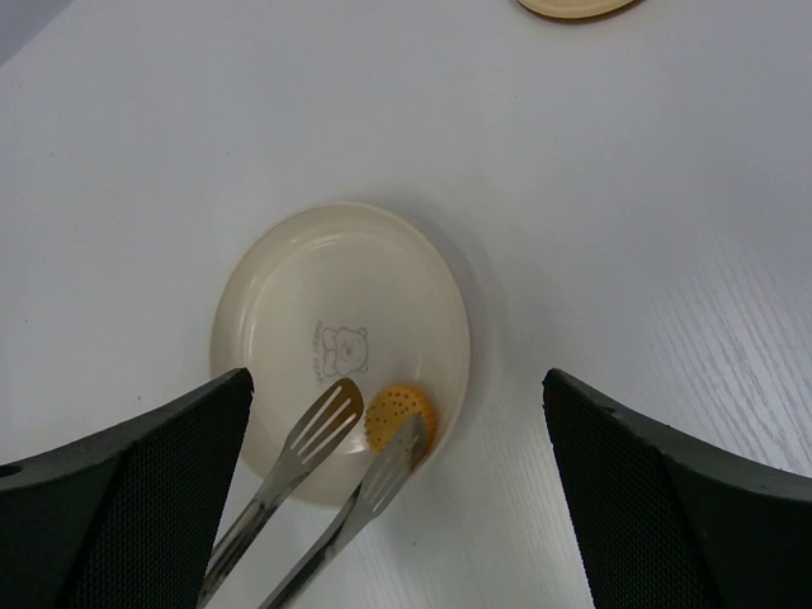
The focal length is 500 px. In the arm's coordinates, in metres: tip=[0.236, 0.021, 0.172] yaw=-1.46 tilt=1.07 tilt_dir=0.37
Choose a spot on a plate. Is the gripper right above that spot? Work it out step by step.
Plate: pixel (343, 292)
Where the gripper would land: (511, 377)
Gap right in the image ≈ -0.113 m
Gap up in the image ≈ 0.058 m
Image right, in the arm's axes = (cos(yaw), sin(yaw)) = (cos(-1.46), sin(-1.46)) = (0.111, -0.994)
Image up, in the arm's axes = (-sin(yaw), cos(yaw)) = (0.994, 0.111)
Move = gap right * image right + gap up * image up = -0.113 * (0.111, -0.994) + 0.058 * (0.994, 0.111) = (0.045, 0.119) m
New position = tip + move = (0.236, 0.021) + (0.045, 0.119) = (0.281, 0.140) m
Distance to move = sqrt(0.045^2 + 0.119^2) = 0.127 m
Lined up (within 0.02 m)? 0.127 >= 0.02, so no
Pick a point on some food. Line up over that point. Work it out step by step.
Food: pixel (396, 402)
Where the gripper would land: (511, 377)
Gap right in the image ≈ -0.068 m
Gap up in the image ≈ -0.016 m
Image right, in the arm's axes = (cos(yaw), sin(yaw)) = (cos(-1.46), sin(-1.46)) = (0.111, -0.994)
Image up, in the arm's axes = (-sin(yaw), cos(yaw)) = (0.994, 0.111)
Move = gap right * image right + gap up * image up = -0.068 * (0.111, -0.994) + (-0.016) * (0.994, 0.111) = (-0.023, 0.066) m
New position = tip + move = (0.236, 0.021) + (-0.023, 0.066) = (0.213, 0.087) m
Distance to move = sqrt((-0.023)^2 + 0.066^2) = 0.070 m
Lined up already (within 0.02 m)? 0.070 >= 0.02, so no
